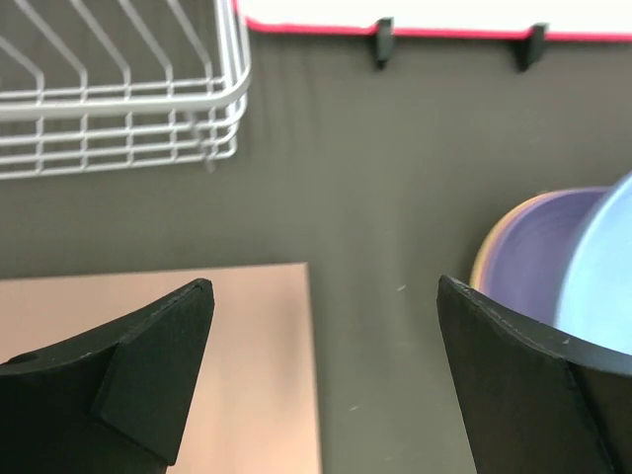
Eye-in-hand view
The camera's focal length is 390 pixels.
[request] Which is nearer to us in this shot, the spot at (284, 124) or the spot at (566, 336)?
[reply] Of the spot at (284, 124) and the spot at (566, 336), the camera is closer to the spot at (566, 336).
[request] Which is nearer to us in this shot, the spot at (534, 236) or the spot at (77, 417)?
[reply] Of the spot at (534, 236) and the spot at (77, 417), the camera is closer to the spot at (77, 417).
[request] Which is nearer to us in this shot, the spot at (565, 111) or the spot at (7, 306)?
[reply] Of the spot at (565, 111) and the spot at (7, 306), the camera is closer to the spot at (7, 306).
[request] What's the as-the-crow-flies distance from the spot at (7, 306) to the spot at (77, 417), in m?
[reply] Measured in 3D, the distance from the spot at (7, 306) to the spot at (77, 417) is 0.236 meters.
[request] At what distance from the camera does the spot at (6, 187) appear, in m?
[reply] From where the picture was taken, the spot at (6, 187) is about 0.278 meters away.
